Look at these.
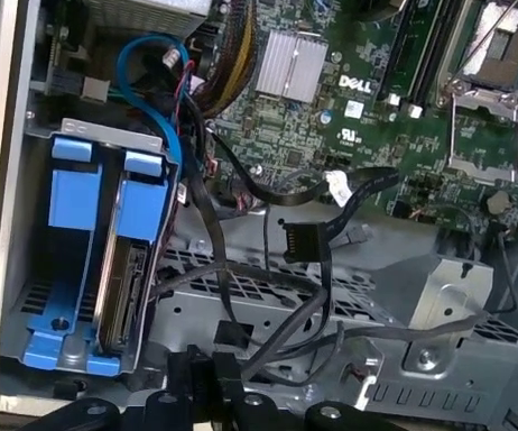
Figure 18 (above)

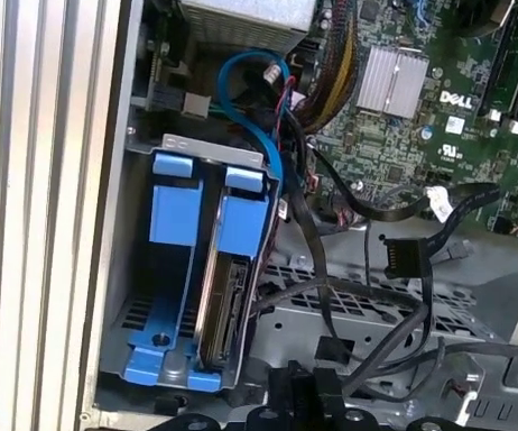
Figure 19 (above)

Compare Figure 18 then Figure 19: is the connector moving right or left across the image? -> right
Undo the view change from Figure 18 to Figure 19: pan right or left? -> right
